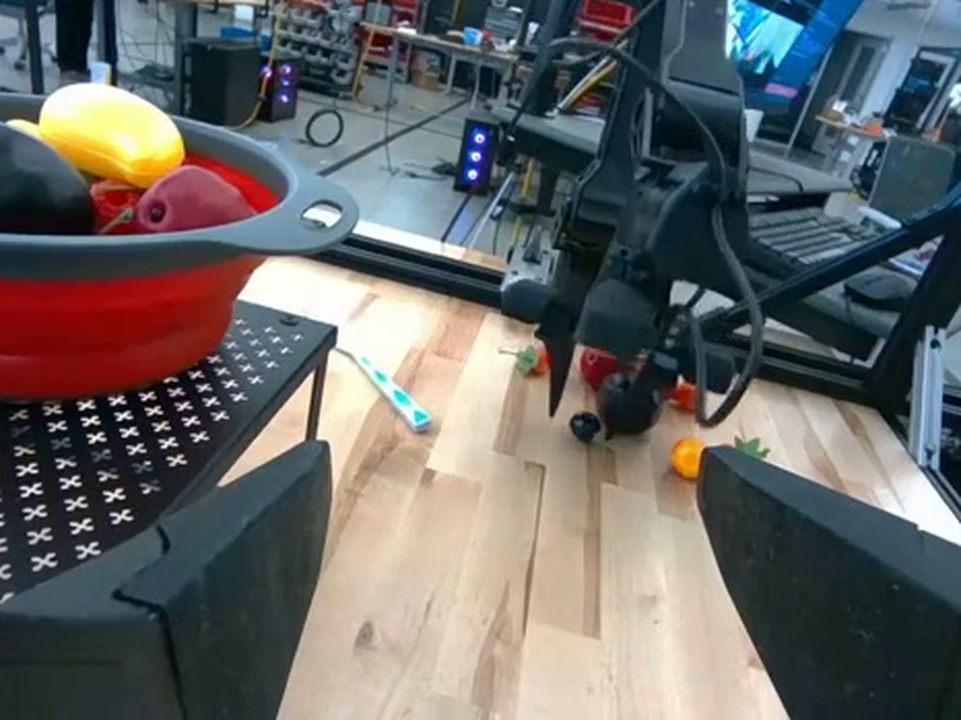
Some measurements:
Input: Check whether the red bowl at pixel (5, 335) lies right of the TCP.
Output: no
Input: Distance of the red bowl from the lens?
Output: 20.4 centimeters
